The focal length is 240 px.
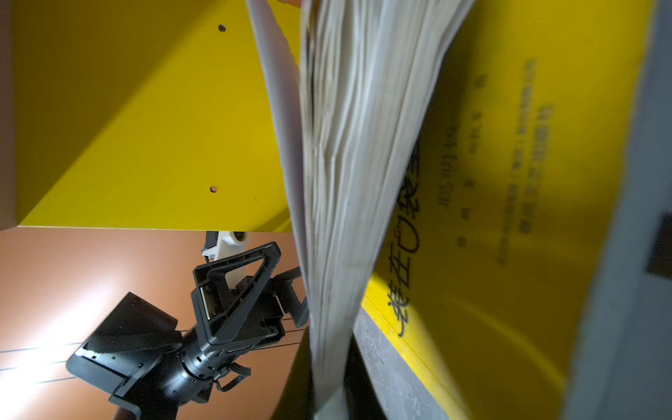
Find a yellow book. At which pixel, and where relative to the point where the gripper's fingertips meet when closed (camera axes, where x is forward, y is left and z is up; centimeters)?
(509, 218), offset (-3.5, -4.7, 4.7)

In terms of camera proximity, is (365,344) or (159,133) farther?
(365,344)

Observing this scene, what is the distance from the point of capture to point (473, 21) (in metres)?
0.06

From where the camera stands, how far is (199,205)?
0.21m

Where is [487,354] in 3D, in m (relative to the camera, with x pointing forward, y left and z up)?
(0.065, -0.044, -0.039)

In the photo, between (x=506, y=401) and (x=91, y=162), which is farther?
(x=91, y=162)

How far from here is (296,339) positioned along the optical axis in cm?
68.3

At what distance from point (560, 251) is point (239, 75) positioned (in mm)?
233

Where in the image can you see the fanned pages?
(345, 163)

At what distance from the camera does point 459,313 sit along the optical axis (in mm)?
74

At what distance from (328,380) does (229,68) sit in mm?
225

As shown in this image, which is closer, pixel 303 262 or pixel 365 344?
pixel 303 262

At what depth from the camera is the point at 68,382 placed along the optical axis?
491 mm

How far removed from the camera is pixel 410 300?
0.313 feet

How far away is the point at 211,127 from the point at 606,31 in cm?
22.5

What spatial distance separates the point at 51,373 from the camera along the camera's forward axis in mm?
479

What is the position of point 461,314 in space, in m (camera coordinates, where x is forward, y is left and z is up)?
(0.073, -0.041, -0.032)

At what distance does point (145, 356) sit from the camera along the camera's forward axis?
226mm
